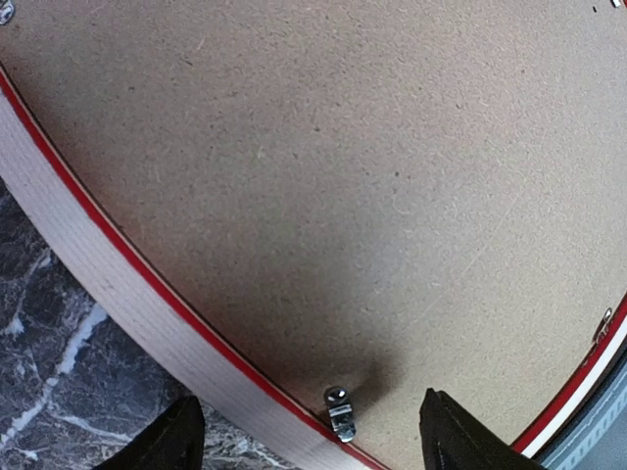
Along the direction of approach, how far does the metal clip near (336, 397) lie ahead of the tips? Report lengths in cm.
1.2 cm
